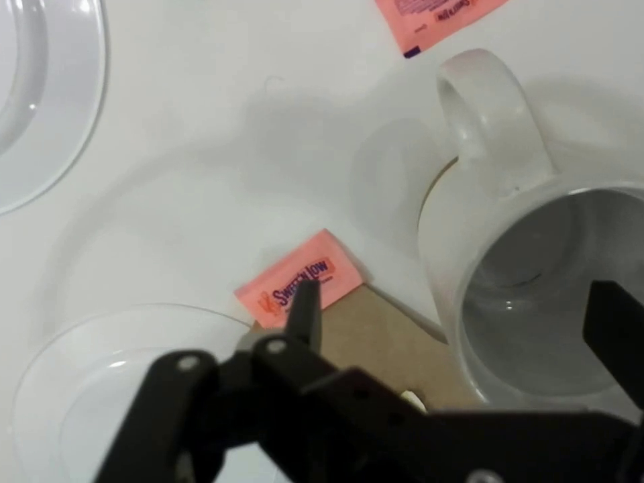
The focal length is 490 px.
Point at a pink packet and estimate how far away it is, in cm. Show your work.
Pixel: (315, 262)
Endpoints: (255, 317), (346, 254)
Apparent size = sqrt((346 - 255)^2 + (317 - 254)^2) = 111 px
Physical size: about 6.1 cm
Distance = focal length * physical size / apparent size = 490 * 6.1 / 111 = 26.9 cm
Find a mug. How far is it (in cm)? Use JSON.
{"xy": [539, 223], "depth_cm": 24.1}
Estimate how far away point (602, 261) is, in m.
0.217
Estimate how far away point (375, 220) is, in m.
0.254
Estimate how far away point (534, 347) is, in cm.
21.1
